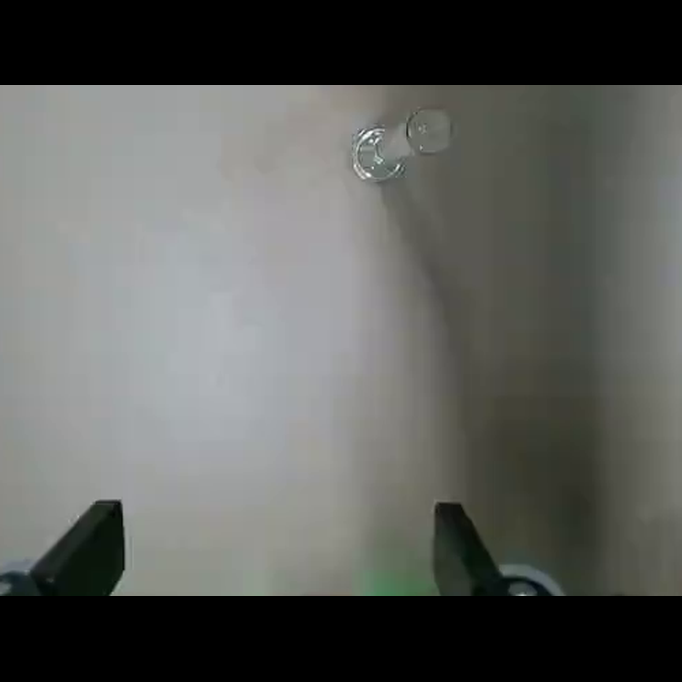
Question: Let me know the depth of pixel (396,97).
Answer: 55.1 cm.

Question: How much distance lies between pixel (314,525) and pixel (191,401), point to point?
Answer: 22.8 cm.

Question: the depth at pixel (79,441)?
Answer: 63.0 cm.

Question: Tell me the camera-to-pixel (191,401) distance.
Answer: 62.6 cm.

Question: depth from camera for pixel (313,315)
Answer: 60.8 cm.

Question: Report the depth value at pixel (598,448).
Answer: 67.9 cm.

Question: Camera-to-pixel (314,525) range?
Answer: 68.4 cm.

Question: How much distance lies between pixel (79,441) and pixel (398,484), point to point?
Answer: 40.0 cm.

